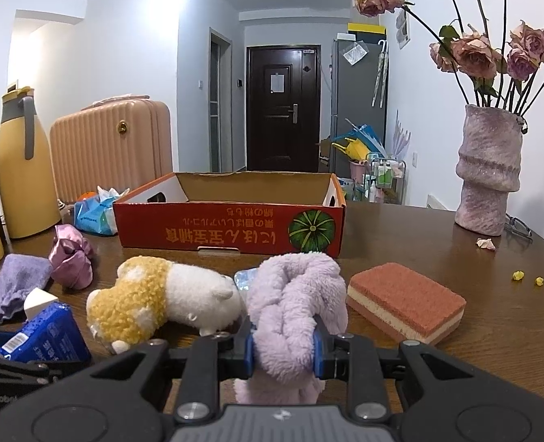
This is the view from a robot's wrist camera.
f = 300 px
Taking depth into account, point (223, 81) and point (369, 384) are 4.4 metres apart.
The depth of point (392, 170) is 1.9 metres.
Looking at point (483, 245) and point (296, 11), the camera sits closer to point (483, 245).
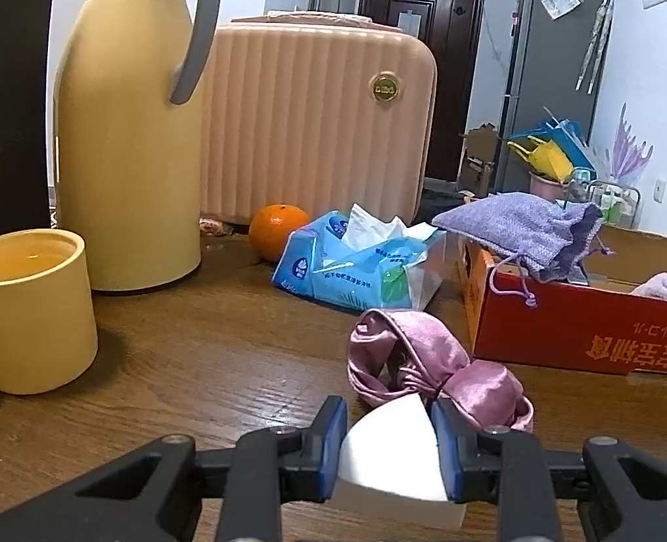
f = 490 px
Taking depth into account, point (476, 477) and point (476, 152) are 4.4 metres apart.
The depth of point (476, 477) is 0.1 metres.
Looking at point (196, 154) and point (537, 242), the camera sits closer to point (537, 242).
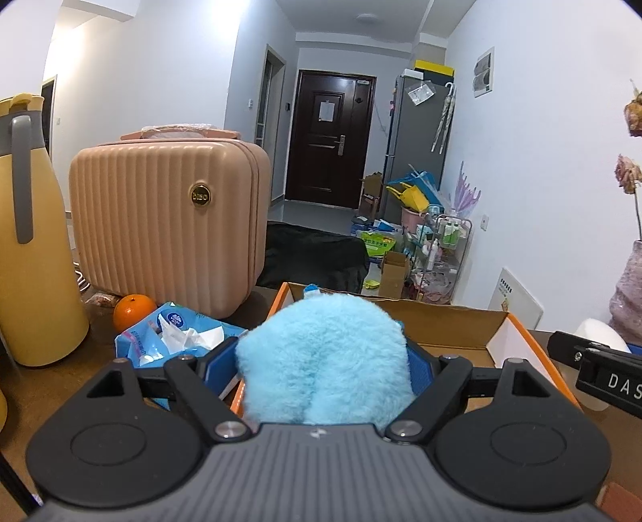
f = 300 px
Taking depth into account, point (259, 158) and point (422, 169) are 2.6 metres apart.
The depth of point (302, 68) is 3.9 metres.
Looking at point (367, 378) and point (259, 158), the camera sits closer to point (367, 378).
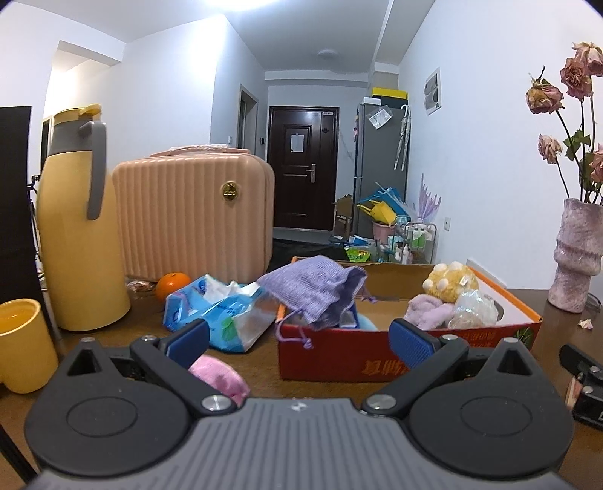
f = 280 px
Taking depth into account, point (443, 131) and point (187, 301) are 2.1 metres apart.
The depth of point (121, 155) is 2.6 metres.
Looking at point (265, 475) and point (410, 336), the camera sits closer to point (265, 475).
